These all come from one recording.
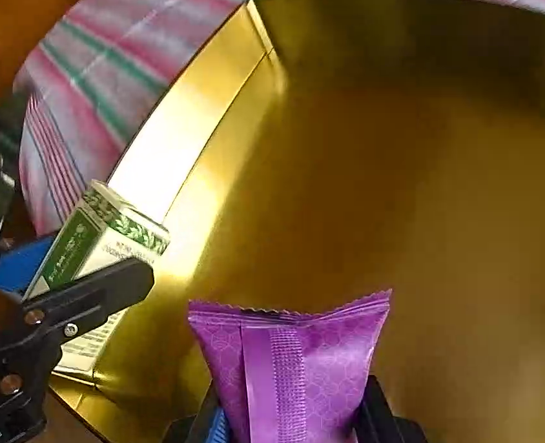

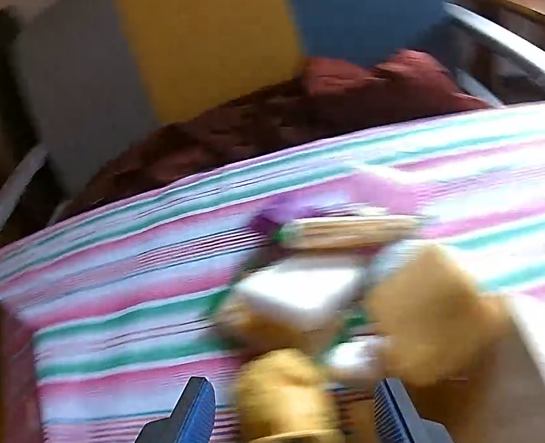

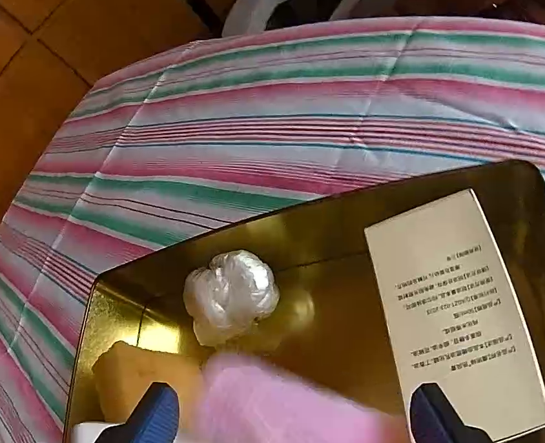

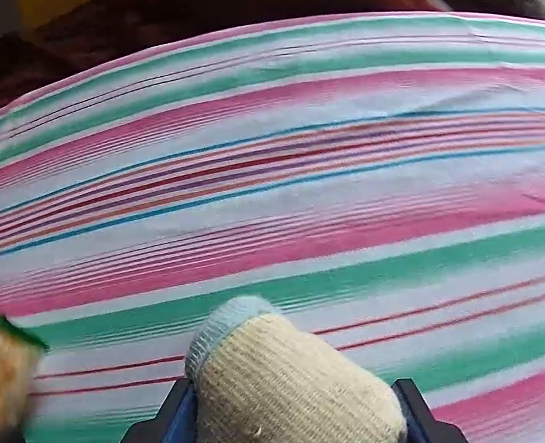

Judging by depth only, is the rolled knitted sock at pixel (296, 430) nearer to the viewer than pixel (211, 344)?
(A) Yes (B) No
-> (A) Yes
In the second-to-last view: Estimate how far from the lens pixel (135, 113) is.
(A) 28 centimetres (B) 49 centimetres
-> (B) 49 centimetres
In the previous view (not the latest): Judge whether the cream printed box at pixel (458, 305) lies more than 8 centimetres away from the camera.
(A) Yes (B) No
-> (A) Yes
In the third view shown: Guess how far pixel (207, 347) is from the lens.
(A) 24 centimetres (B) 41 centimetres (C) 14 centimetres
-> (A) 24 centimetres
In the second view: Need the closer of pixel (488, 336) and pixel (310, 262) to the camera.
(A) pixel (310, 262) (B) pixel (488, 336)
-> (B) pixel (488, 336)
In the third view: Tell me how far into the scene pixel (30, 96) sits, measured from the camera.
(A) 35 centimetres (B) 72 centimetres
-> (B) 72 centimetres
